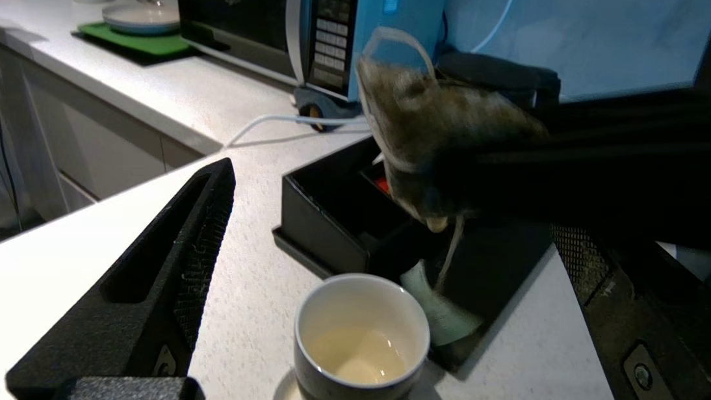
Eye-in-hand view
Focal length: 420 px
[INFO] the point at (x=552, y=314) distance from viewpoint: 0.445 meters.
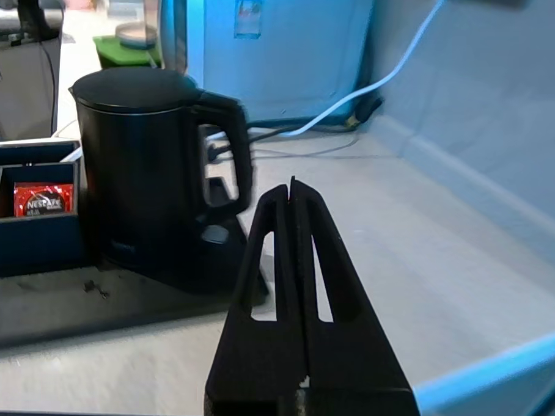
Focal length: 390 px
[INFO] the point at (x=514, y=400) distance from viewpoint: 0.447 meters.
